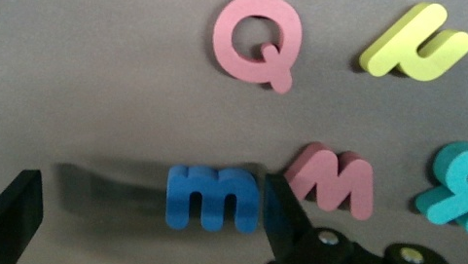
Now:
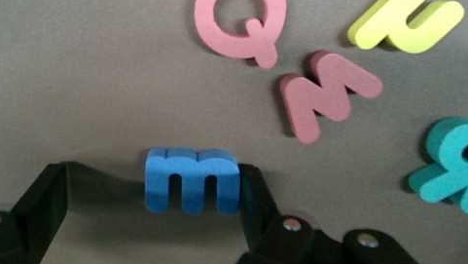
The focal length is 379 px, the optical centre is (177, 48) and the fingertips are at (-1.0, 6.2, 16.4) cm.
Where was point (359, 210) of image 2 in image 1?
[367, 230]
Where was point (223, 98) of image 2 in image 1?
[238, 119]
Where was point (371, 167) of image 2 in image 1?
[379, 187]
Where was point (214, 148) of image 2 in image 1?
[230, 166]
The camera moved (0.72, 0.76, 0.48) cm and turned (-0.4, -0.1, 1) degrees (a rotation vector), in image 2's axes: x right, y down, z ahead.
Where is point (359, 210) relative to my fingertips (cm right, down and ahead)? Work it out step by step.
Match in image 1: (367, 230)
Lens distortion: small
Without the rotation = (367, 230) rotated by (0.4, 0.1, -1) degrees = (370, 224)
Disparity in y = 224 - 210 = 14 px
Pixels from centre = 224 - 48 = 176 px
Depth = (focal length * move down - pixels from centre * move ahead) / disparity = (379 * 0.76 - 176 * 0.48) / 14 = (288.04 - 84.48) / 14 = 203.56 / 14 = 14.5 cm
Right of the camera = (x - centre x) * depth / focal length = (359 - 177) * 14.5 / 379 = 7.0 cm
Down from the camera = (y - centre y) * depth / focal length = (210 - 48) * 14.5 / 379 = 6.2 cm
From the fingertips = (right, down, depth) - fingertips = (7.0, 6.2, 14.5) - (-1.0, 6.2, 16.4) = (8.0, 0.0, -1.9) cm
If I closed now, would that point be between the fingertips? no
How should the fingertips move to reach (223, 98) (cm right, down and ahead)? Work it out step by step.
Match in image 1: (238, 119)
Lens distortion: small
Without the rotation = (238, 119) rotated by (0.4, 0.1, -1) degrees = (240, 115)
Disparity in x = 240 - 223 = 17 px
Pixels from centre = 240 - 177 = 63 px
Depth = (focal length * move right - pixels from centre * move ahead) / disparity = (379 * 0.72 - 63 * 0.48) / 17 = (272.88 - 30.24) / 17 = 242.64 / 17 = 14.3 cm
Right of the camera = (x - centre x) * depth / focal length = (223 - 177) * 14.3 / 379 = 1.7 cm
Down from the camera = (y - centre y) * depth / focal length = (98 - 48) * 14.3 / 379 = 1.9 cm
From the fingertips = (right, down, depth) - fingertips = (1.7, 1.9, 14.3) - (-1.0, 6.2, 16.4) = (2.7, -4.3, -2.1) cm
If I closed now, would that point be between the fingertips? no
